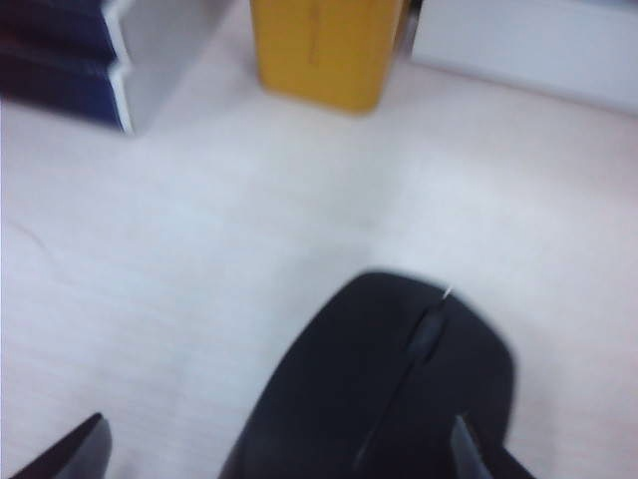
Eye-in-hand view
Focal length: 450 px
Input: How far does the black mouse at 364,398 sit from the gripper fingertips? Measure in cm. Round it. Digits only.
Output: 3
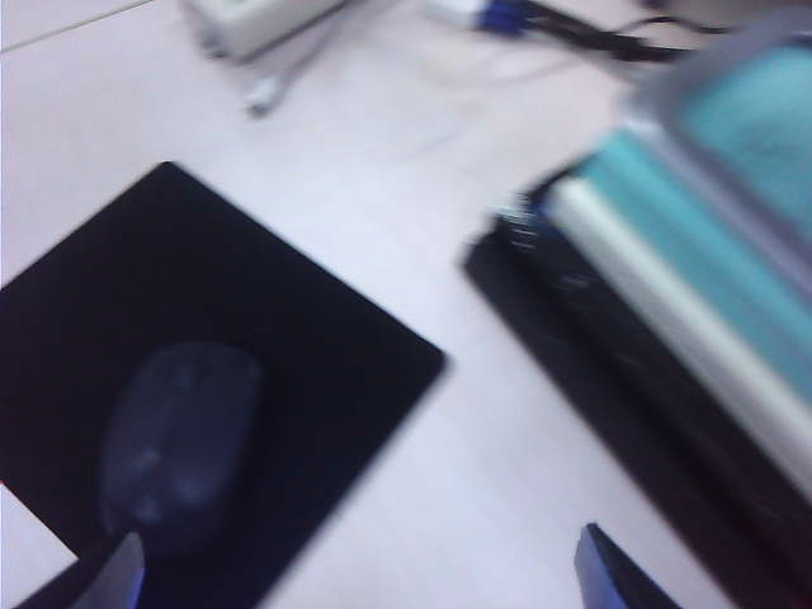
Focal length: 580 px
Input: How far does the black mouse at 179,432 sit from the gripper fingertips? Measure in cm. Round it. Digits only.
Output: 18
